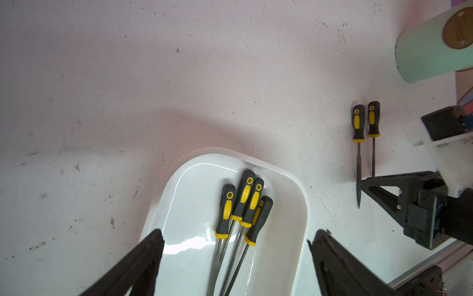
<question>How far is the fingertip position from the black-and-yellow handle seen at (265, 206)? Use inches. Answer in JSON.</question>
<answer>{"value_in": 5.0}</answer>
